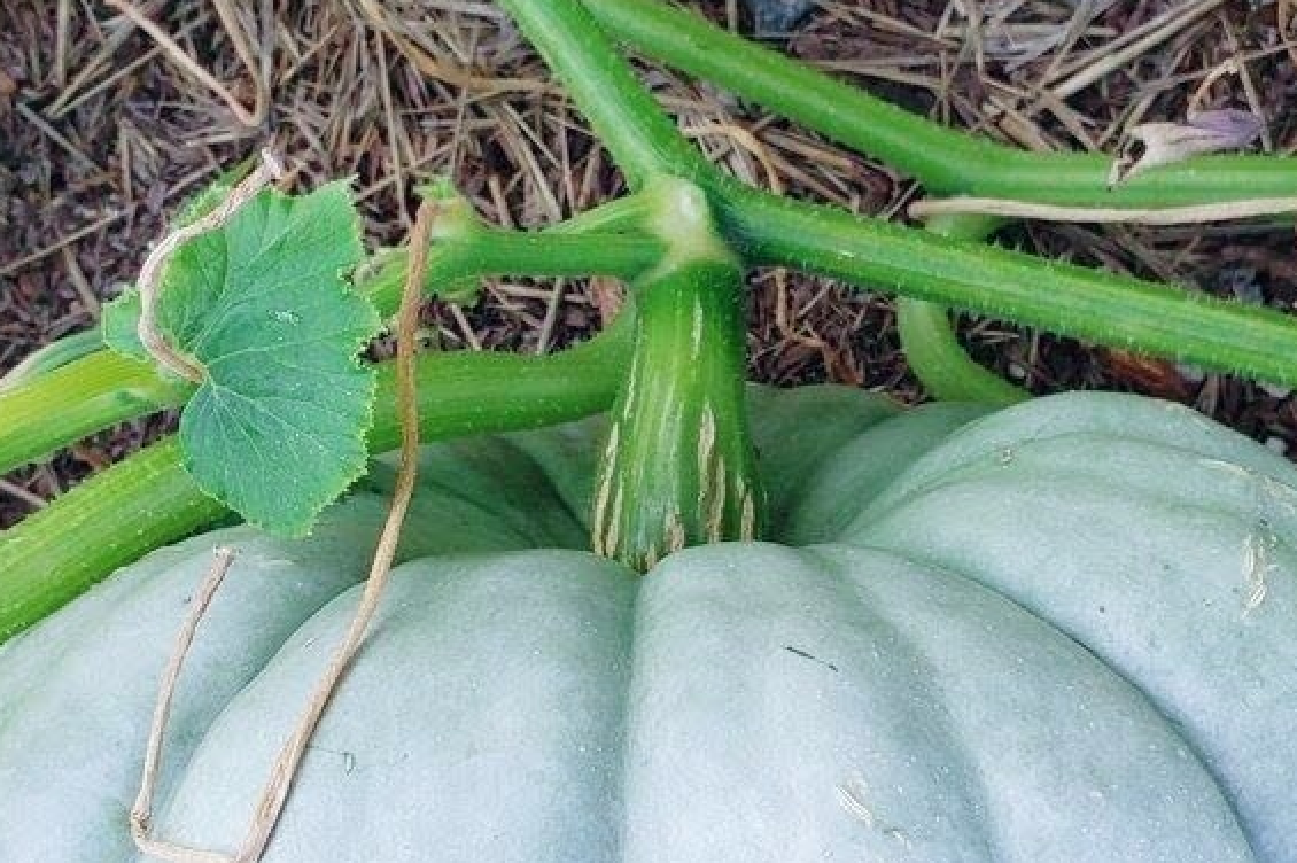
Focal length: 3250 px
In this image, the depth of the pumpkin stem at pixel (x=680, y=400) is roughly 70.0cm.
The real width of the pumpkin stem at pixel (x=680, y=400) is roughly 2.7cm.
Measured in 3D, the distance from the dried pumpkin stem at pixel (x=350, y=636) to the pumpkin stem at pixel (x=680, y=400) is 10.7cm.
